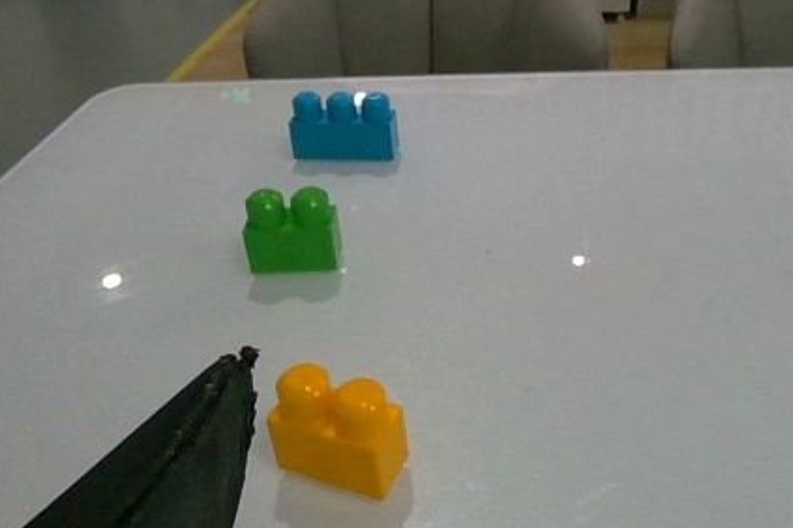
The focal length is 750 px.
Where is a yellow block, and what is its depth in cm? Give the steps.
Position in the image: (336, 429)
Edges: (273, 410), (408, 449)
Apparent span = √((408 - 273)² + (449 - 410)²) = 141 px
Actual span ≈ 7.2 cm
Distance from the camera = focal length · actual span / apparent span = 750 · 7.2 / 141 = 38.3 cm
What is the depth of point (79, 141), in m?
0.764
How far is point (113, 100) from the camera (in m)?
0.859
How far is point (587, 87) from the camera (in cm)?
85.8
